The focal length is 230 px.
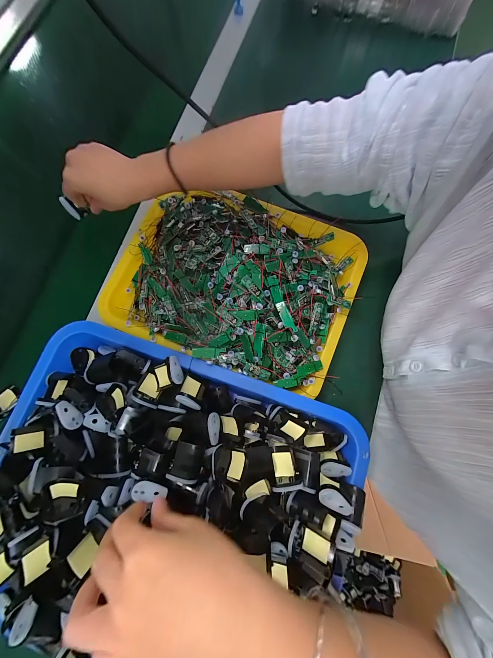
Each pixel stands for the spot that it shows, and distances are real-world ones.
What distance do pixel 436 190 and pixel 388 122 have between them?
7.1 centimetres

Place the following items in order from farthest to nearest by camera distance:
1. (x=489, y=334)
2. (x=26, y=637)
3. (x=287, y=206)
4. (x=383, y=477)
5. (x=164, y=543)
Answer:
(x=287, y=206), (x=383, y=477), (x=26, y=637), (x=489, y=334), (x=164, y=543)

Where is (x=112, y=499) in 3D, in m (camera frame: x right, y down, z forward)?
(-0.140, 0.178, 0.244)

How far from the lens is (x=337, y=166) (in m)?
0.23

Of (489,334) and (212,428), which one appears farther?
(212,428)

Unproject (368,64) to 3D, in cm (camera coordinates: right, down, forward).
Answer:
(26.0, -56.6, 50.1)

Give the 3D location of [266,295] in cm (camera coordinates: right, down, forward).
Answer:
(2.5, -4.4, 30.2)

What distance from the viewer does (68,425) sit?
10.54 inches

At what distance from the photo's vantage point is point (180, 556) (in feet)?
0.49

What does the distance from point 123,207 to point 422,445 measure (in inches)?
17.46

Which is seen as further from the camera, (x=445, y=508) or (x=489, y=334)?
(x=445, y=508)

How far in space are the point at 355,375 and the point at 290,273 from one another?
0.17 metres

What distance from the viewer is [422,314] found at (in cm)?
24.1

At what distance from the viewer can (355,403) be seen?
1.059ft

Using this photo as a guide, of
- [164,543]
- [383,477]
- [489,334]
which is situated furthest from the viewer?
[383,477]

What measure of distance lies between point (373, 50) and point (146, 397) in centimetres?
78.5

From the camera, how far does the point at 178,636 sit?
0.13m

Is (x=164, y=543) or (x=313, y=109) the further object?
(x=313, y=109)

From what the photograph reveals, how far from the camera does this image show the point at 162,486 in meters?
0.26

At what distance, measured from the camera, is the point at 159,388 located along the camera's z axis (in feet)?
0.99

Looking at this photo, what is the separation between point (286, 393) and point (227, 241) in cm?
21.8

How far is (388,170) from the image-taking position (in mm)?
211

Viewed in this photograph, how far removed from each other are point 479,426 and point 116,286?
0.43 metres
